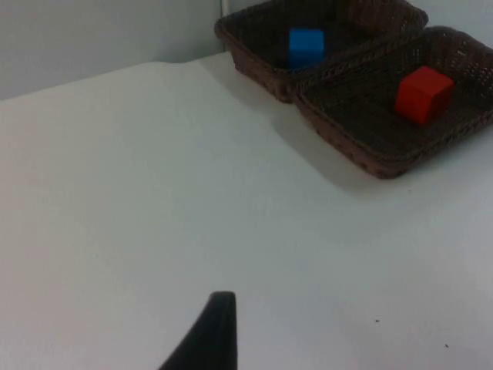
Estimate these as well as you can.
- What's the red cube at (425, 92)'s width? [centimeters] Leave out the unit.
= 7.2
- From where this photo was taken, how far away is the blue cube at (306, 42)? [centimeters] Leave out the unit.
= 67.2
- At what distance from the camera does the red cube at (425, 92) appear? [centimeters] Leave out the unit.
= 59.4
